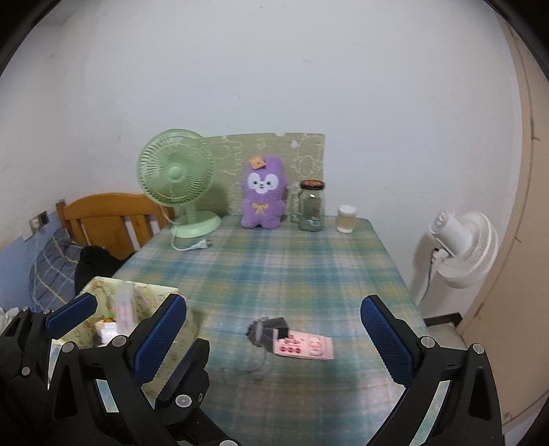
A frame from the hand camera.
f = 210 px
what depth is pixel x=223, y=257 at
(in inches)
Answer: Approximately 20.1 inches.
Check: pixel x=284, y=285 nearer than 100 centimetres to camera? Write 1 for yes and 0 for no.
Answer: 1
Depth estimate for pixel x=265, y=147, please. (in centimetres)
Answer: About 62.7 centimetres from the camera.
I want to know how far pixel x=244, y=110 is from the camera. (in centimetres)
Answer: It's about 57.4 centimetres away.
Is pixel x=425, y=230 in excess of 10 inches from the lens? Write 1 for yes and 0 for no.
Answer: 1
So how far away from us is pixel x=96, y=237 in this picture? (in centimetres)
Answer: About 85.0 centimetres from the camera.
